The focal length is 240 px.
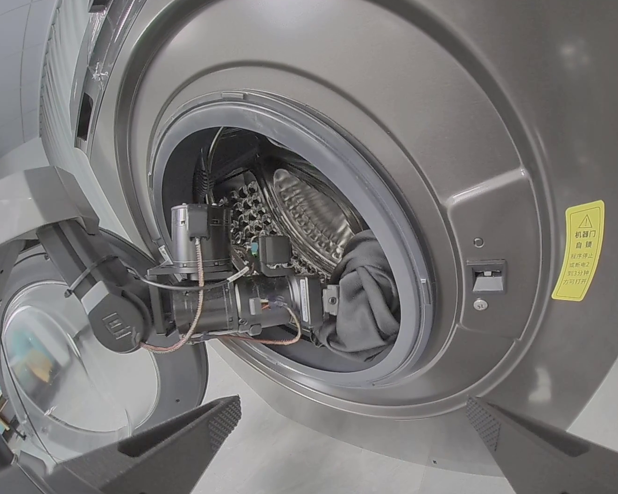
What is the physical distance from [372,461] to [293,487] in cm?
19.3

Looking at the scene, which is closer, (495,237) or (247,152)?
(495,237)

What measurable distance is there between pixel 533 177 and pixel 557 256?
1.61 inches

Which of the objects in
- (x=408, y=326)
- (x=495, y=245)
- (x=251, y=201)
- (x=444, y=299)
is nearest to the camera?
(x=495, y=245)

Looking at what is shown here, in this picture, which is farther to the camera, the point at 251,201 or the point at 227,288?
the point at 251,201

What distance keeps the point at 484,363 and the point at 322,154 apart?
0.180 meters

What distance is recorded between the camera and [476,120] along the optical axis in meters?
0.079

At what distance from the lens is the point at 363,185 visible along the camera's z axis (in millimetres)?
123

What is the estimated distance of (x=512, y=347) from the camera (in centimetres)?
11.5

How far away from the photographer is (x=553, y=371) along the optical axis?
100mm

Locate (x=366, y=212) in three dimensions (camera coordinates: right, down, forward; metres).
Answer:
(0.031, -0.019, 0.131)

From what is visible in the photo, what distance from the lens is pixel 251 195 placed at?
55.3cm

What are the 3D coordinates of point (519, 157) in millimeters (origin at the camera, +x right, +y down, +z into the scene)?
(84, -40, 75)

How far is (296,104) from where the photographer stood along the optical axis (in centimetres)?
12.3

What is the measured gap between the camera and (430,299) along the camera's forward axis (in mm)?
134

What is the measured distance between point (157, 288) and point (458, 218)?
9.58 inches

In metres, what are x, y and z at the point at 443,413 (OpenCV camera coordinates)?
(0.134, 0.170, 0.188)

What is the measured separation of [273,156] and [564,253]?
1.709 ft

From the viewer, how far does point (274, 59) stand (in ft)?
0.376

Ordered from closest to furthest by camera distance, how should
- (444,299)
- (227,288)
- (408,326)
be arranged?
1. (444,299)
2. (408,326)
3. (227,288)

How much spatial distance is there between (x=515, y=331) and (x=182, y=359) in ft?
1.409

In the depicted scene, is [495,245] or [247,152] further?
[247,152]

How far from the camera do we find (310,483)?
0.384 metres
